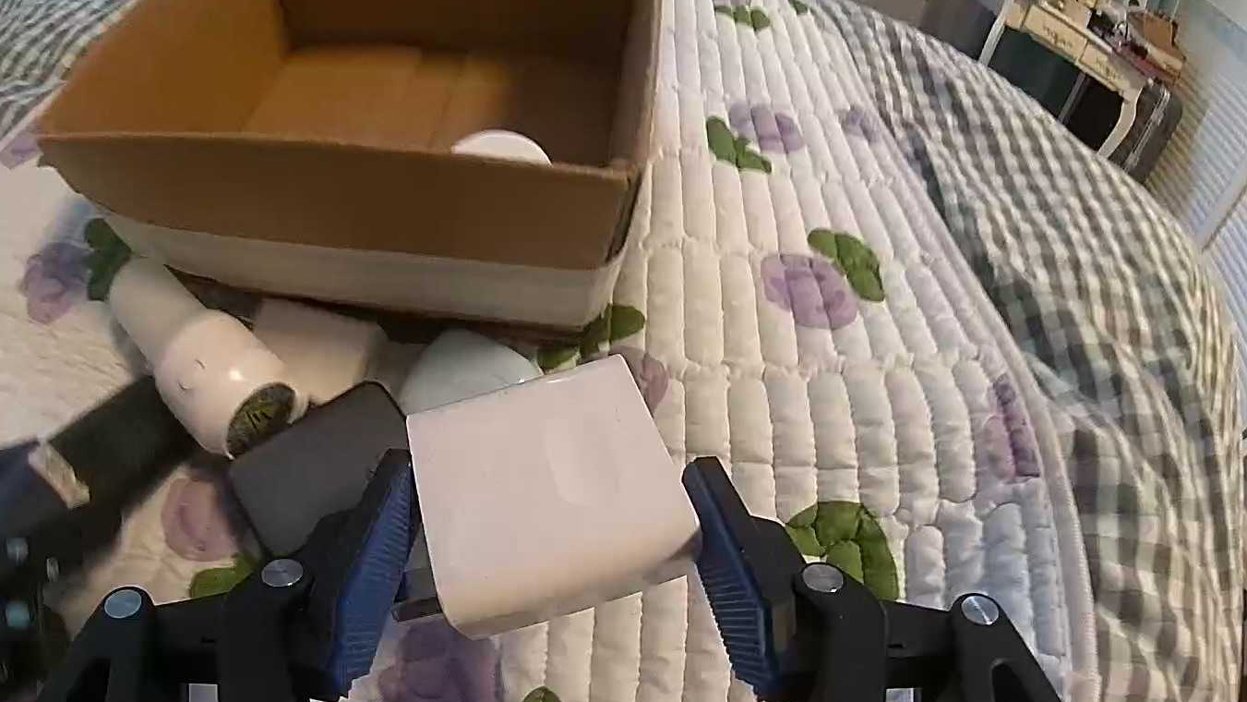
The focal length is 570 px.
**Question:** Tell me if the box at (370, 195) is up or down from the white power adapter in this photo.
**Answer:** up

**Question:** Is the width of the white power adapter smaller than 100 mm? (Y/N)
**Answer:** Y

